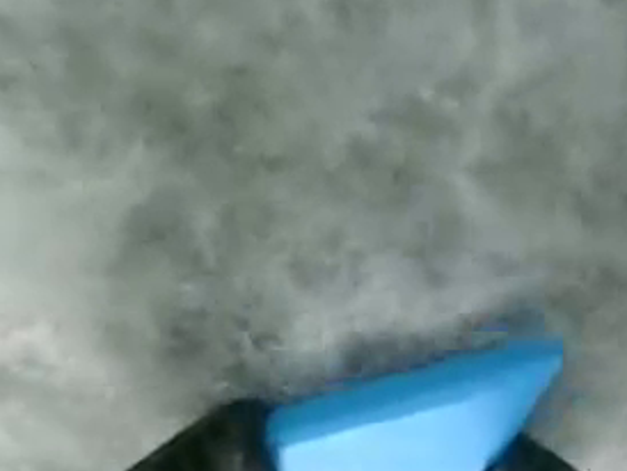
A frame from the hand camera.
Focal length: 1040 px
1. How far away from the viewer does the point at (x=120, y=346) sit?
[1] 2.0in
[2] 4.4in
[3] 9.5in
2
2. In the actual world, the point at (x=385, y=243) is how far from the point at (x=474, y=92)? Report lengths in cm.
1.8cm
